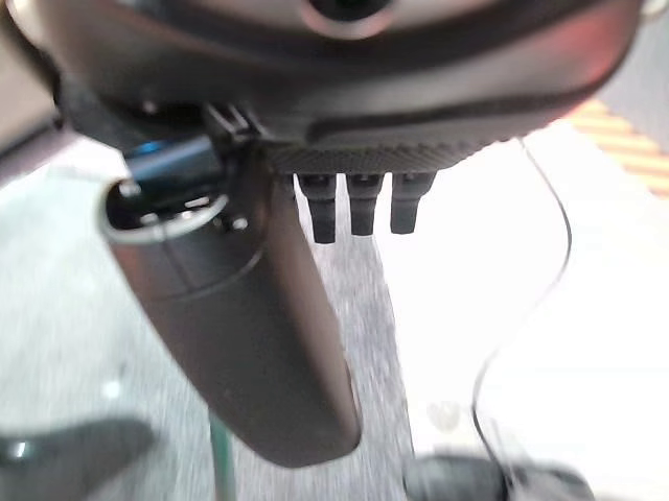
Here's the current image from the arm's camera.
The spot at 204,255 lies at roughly 2.1 inches from the camera.
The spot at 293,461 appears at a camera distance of 3.6 inches.
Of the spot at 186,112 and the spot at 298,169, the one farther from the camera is the spot at 298,169.
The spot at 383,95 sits 1.9 inches from the camera.
